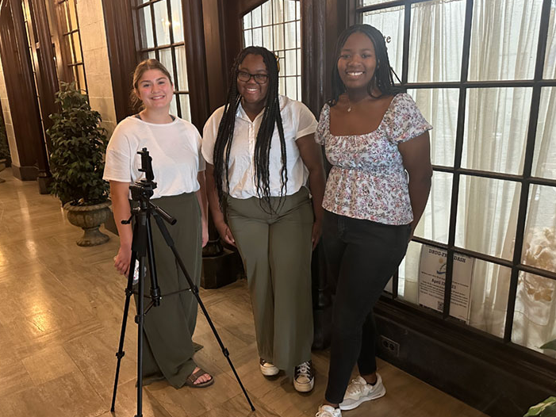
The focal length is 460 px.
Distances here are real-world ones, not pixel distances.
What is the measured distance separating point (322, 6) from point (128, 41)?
233 centimetres

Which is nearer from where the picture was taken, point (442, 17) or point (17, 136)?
point (442, 17)

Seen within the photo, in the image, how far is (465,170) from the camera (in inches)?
75.1

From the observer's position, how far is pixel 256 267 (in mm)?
2033

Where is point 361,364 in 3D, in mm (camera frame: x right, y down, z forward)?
(372, 698, 2060)

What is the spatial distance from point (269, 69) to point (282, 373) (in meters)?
1.47

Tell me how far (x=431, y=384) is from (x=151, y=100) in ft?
5.94

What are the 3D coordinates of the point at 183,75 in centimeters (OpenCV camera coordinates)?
(-71, -100, 342)

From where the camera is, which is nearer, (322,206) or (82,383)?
(322,206)

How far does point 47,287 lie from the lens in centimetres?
340

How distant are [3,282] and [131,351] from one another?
5.42 feet

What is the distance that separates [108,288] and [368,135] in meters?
2.49

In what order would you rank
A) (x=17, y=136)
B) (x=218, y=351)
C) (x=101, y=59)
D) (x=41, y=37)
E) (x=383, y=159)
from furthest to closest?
(x=17, y=136) → (x=41, y=37) → (x=101, y=59) → (x=218, y=351) → (x=383, y=159)

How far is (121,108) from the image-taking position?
158 inches

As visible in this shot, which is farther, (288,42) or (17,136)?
(17,136)

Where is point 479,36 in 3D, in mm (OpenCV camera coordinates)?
(763, -651, 1759)

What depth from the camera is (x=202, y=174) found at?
85.7 inches

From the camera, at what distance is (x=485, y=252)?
1930 millimetres

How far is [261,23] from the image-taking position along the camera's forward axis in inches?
111

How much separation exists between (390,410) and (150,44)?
3.23 metres

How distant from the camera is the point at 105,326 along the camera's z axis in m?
2.82

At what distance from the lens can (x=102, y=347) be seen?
2592 millimetres

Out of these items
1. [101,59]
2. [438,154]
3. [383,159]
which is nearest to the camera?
[383,159]
